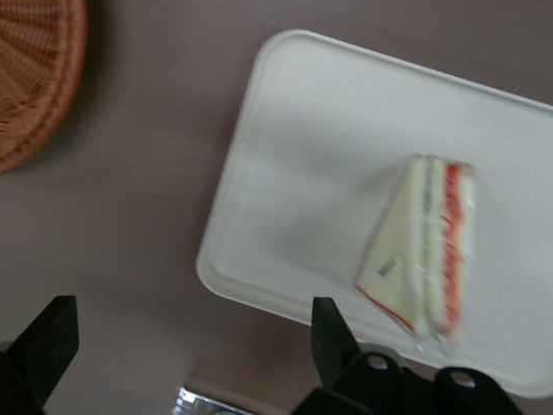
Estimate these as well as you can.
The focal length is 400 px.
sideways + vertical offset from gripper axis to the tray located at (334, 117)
right: 10.6 cm, up: 7.0 cm
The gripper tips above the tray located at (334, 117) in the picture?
no
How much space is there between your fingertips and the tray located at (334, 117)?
23.0 cm
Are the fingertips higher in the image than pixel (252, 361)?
yes
